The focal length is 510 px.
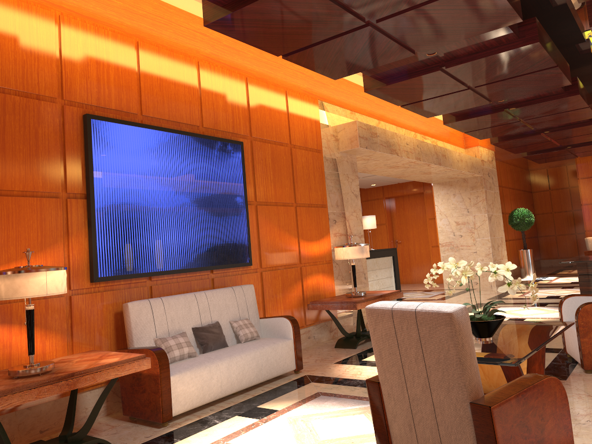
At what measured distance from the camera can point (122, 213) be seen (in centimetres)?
460

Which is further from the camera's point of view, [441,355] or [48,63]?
[48,63]

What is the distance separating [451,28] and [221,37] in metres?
2.65

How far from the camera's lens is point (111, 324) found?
4.43m

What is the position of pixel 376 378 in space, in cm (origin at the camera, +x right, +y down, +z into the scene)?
(41, 90, 259)

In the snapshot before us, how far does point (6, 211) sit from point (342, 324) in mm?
4887

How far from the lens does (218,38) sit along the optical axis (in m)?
6.04

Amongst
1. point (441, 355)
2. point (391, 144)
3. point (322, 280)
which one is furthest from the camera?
point (391, 144)

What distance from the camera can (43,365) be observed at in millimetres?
3260

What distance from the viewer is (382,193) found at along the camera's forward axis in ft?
51.8

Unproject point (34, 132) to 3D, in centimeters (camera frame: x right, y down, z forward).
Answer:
(-209, -56, 410)

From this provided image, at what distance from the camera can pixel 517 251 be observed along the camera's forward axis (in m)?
15.7

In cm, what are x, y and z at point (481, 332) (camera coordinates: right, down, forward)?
(133, 94, 367)

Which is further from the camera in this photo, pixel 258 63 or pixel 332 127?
pixel 332 127

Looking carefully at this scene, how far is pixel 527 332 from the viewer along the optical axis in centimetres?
389

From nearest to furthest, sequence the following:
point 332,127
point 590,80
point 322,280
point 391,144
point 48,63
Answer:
point 48,63 < point 322,280 < point 332,127 < point 391,144 < point 590,80

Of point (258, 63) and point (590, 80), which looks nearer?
point (258, 63)

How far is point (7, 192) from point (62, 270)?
3.29 ft

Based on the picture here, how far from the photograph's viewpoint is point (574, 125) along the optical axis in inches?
412

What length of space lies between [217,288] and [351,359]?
5.61 ft

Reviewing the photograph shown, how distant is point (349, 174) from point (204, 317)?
3.99m

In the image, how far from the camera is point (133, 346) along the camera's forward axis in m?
4.26

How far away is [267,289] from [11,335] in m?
2.95
